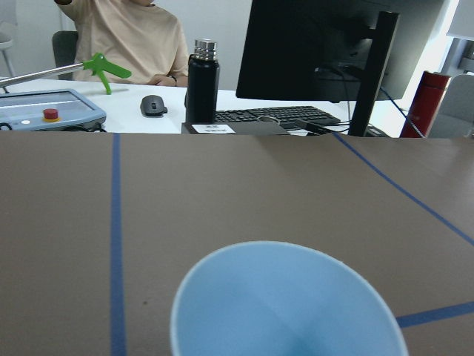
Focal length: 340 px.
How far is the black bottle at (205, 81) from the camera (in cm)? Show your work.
Real size: about 6.4 cm
Edge pixels: (188, 80), (218, 83)
Size in the image = sqrt((218 - 188)^2 + (83 - 80)^2) = 30 px
Distance = focal length * real size / size in the image = 340 * 6.4 / 30 = 72.5 cm
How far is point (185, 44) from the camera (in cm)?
153.2
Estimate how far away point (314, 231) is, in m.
0.382
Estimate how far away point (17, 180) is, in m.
0.390
